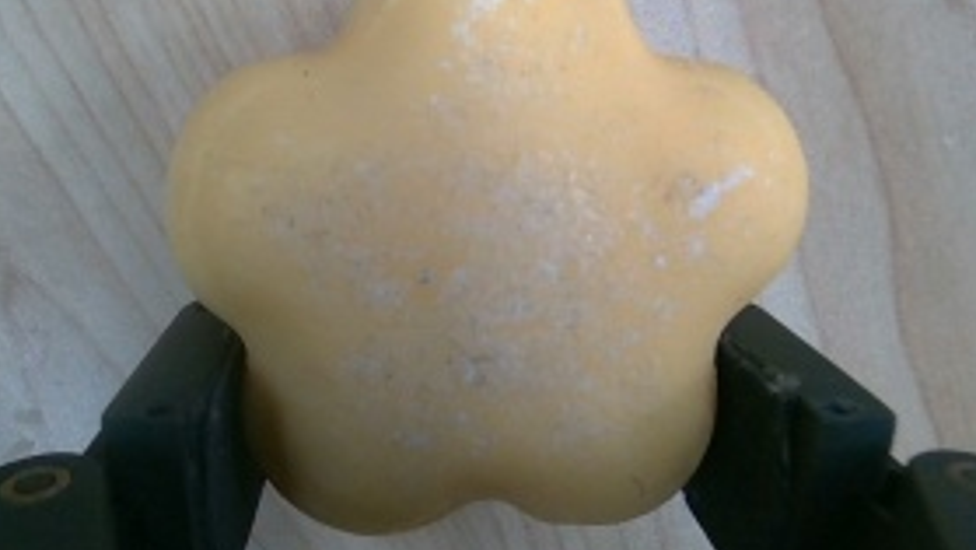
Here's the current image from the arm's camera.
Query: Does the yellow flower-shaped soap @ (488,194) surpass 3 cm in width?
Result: yes
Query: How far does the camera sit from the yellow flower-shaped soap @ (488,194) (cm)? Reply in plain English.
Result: It's 6.8 cm away.
